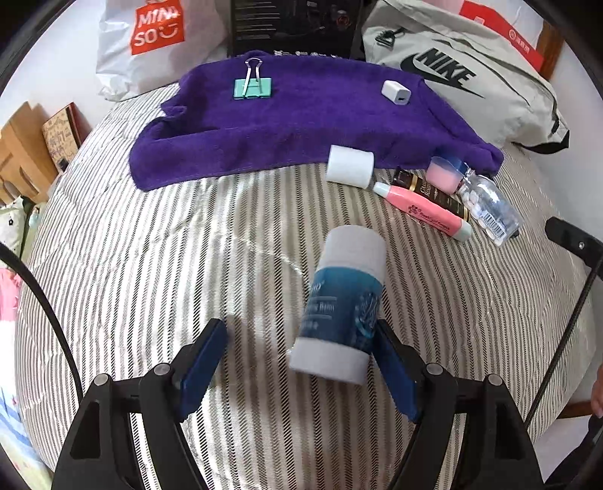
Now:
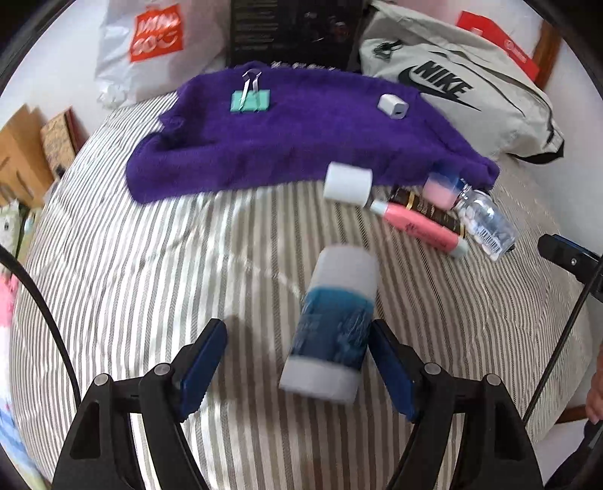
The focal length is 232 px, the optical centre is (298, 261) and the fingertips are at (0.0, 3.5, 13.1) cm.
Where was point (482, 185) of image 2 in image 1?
[486, 171]
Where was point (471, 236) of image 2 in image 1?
[475, 220]
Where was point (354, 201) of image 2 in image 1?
[356, 183]
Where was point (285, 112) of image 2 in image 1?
[288, 98]
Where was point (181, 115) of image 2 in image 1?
[184, 103]
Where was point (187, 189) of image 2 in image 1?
[190, 173]
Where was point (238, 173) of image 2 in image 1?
[240, 157]
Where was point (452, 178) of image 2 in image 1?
[455, 163]
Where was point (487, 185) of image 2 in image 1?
[491, 171]
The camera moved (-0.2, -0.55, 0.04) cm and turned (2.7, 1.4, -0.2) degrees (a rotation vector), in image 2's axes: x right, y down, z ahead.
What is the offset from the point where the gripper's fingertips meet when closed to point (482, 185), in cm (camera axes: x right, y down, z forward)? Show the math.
Match in image 1: (486, 171)
Lens distortion: too large to triangulate
Estimated depth ≈ 19.3 cm
Right of the camera ≈ 21.1 cm
Down from the camera ≈ -8.7 cm
From the fingertips = (right, down, depth) − fingertips = (21.1, -8.7, 19.3) − (0.0, 3.5, 13.1) = (21.1, -12.2, 6.2) cm
Is that point where the fingertips would close? no
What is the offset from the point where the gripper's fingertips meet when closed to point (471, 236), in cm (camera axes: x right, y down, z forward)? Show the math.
Match in image 1: (475, 220)
Lens distortion: too large to triangulate
Estimated depth ≈ 17.4 cm
Right of the camera ≈ 16.4 cm
Down from the camera ≈ -2.4 cm
From the fingertips = (right, down, depth) − fingertips = (16.4, -2.4, 17.4) − (0.0, 3.5, 13.1) = (16.4, -5.9, 4.3) cm
Is that point where the fingertips would close? no
